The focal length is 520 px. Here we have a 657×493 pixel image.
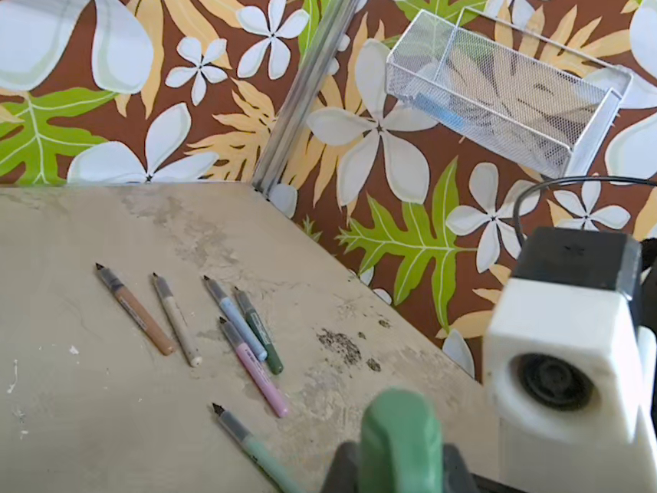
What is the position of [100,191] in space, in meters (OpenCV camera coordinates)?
(-0.269, -0.066, 0.660)

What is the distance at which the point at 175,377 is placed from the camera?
0.471 metres

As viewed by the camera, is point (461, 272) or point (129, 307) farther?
point (461, 272)

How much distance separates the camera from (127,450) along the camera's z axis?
1.311ft

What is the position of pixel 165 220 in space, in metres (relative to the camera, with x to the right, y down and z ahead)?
(-0.196, -0.034, 0.668)

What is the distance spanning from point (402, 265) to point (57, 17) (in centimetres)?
54.1

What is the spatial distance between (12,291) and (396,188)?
1.691 feet

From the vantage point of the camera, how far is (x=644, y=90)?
587 mm

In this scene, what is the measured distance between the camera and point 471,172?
735 millimetres

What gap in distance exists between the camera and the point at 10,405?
392 millimetres

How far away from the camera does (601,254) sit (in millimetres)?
128

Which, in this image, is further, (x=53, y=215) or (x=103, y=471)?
(x=53, y=215)

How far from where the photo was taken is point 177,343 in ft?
1.663

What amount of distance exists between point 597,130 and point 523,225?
167 mm

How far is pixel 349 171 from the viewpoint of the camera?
0.860 m

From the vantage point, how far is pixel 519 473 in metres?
0.161

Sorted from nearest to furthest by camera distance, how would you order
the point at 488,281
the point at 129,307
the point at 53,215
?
the point at 129,307, the point at 53,215, the point at 488,281

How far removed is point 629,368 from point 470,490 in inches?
2.26

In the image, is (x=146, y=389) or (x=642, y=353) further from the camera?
(x=146, y=389)

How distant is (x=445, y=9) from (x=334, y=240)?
0.395m

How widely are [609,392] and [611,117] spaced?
595mm

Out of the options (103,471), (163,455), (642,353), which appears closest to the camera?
(642,353)

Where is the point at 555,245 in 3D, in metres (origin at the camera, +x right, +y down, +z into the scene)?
(0.063, 0.000, 0.136)
